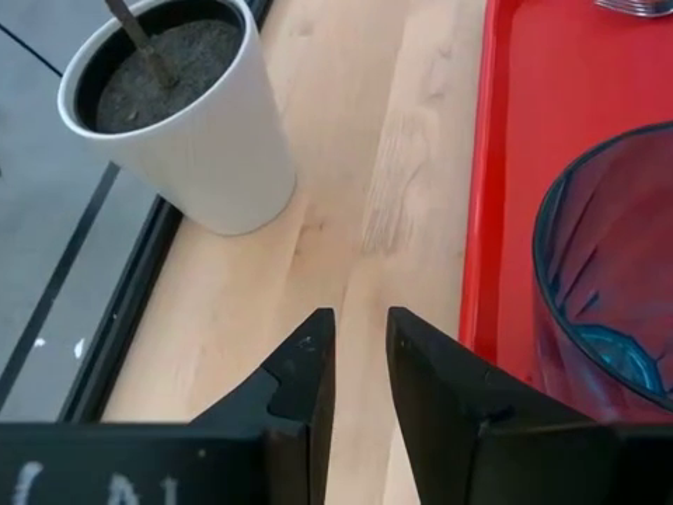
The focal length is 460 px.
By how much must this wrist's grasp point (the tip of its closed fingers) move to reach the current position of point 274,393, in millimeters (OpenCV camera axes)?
(-15, 0, -44)

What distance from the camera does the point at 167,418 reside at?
30.6 cm

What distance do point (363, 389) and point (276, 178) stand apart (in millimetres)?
164

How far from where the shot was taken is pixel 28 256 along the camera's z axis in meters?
1.65

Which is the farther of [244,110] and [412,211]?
[412,211]

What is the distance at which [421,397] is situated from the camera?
80 millimetres

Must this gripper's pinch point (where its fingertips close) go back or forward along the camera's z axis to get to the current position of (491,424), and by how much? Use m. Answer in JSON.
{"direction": "back", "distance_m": 0.052}

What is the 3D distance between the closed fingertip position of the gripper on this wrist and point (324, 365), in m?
0.03

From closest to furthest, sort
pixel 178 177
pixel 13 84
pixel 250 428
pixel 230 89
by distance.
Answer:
pixel 250 428 < pixel 230 89 < pixel 178 177 < pixel 13 84

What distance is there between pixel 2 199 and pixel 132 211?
0.70 metres

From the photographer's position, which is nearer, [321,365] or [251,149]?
[321,365]

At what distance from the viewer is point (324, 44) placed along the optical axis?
1.491 ft

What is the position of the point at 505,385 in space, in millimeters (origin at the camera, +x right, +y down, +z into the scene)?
(25, 20, 68)

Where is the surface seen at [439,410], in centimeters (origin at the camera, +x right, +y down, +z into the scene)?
(1.6, 2.5, 7.1)

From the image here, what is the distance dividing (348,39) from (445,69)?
10.9 centimetres

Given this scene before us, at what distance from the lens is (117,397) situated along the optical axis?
1.062 feet

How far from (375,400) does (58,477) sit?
0.26 m

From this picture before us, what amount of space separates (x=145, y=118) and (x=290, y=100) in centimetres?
17.2

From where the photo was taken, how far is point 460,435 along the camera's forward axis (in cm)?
6.4

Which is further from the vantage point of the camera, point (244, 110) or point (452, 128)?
point (452, 128)

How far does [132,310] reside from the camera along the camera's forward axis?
34.5 centimetres

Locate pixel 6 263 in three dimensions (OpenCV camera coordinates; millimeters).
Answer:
(-1249, 40, 1658)

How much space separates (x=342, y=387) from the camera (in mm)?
287

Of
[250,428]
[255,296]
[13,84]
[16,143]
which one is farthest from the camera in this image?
[13,84]

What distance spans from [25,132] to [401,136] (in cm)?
227.2

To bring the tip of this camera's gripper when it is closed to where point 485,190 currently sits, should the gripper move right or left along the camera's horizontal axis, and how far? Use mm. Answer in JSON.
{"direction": "right", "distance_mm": 97}

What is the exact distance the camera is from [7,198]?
1835 mm
